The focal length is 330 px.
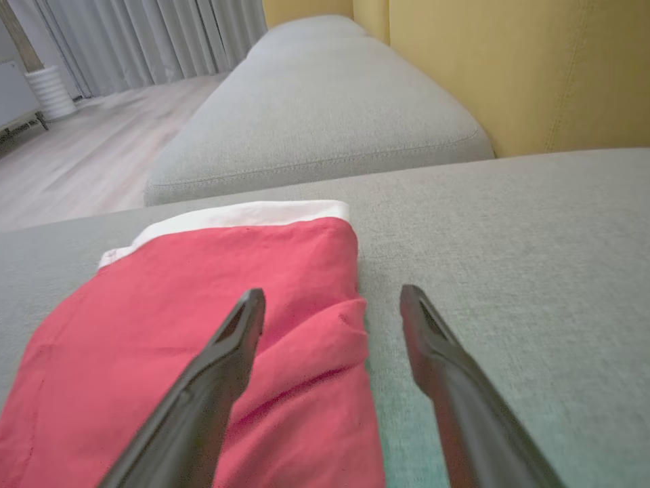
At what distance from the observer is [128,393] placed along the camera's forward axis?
129 mm

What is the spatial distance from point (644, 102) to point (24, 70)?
12.075 feet

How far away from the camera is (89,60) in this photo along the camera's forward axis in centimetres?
319.1

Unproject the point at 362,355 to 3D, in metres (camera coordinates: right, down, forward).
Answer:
(0.016, 0.048, 0.141)

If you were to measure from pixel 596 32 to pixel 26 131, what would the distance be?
3.487 metres

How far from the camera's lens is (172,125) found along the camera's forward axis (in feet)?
6.745

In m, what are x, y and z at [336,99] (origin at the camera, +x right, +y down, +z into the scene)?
(0.021, -0.250, 0.602)

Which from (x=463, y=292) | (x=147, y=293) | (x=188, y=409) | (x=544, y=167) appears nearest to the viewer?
(x=188, y=409)

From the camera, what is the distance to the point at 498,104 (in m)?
0.517

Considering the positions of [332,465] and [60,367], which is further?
[60,367]

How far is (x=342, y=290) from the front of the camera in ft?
0.529

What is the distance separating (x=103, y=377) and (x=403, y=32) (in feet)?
4.107

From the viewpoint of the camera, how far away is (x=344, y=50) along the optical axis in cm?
100.1

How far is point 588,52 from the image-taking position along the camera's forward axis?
379mm

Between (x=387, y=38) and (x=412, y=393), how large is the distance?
4.899 ft

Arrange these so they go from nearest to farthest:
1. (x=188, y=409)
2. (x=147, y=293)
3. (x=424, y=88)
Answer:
(x=188, y=409)
(x=147, y=293)
(x=424, y=88)

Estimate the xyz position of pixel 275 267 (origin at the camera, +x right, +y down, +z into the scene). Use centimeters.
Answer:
(-2.5, 1.2, 16.5)

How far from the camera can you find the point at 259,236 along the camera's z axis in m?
0.178

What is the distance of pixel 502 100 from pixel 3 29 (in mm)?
3668

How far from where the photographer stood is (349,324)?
0.480 feet

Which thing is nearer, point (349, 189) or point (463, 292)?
point (463, 292)

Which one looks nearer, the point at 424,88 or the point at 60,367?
the point at 60,367

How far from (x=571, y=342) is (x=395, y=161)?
37.2 cm
